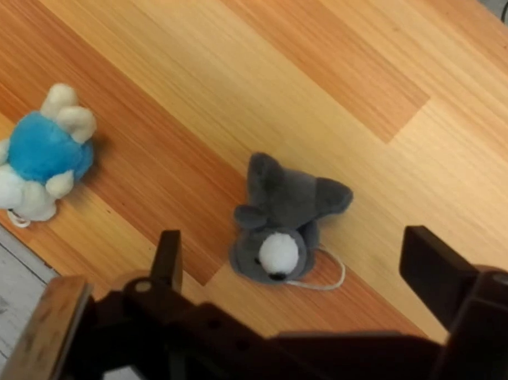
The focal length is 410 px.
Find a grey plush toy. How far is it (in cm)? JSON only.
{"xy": [294, 198], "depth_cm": 19.3}
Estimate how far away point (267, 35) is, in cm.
21.2
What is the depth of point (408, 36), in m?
0.206
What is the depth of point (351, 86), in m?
0.211
